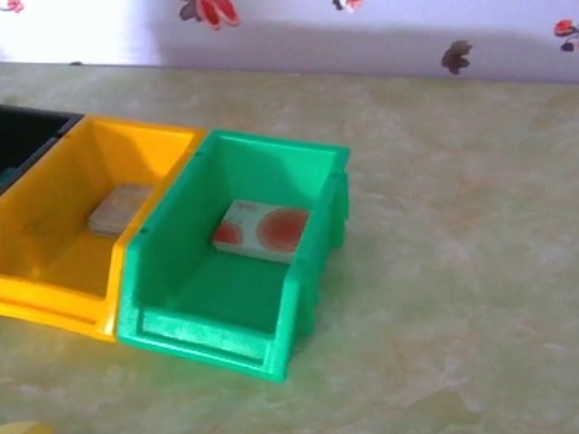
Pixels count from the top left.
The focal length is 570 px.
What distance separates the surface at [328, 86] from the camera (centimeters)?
Looking through the camera, the surface at [328, 86] is about 66.9 centimeters away.
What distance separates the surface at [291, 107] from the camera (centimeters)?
Looking through the camera, the surface at [291, 107] is about 64.4 centimeters away.
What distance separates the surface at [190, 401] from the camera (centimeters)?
Looking through the camera, the surface at [190, 401] is about 38.9 centimeters away.
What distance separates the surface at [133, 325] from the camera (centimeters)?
Looking through the camera, the surface at [133, 325] is about 38.8 centimeters away.
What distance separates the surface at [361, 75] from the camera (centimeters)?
Looking through the camera, the surface at [361, 75] is about 68.0 centimeters away.
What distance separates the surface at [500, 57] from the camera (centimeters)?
Looking through the camera, the surface at [500, 57] is about 64.0 centimeters away.
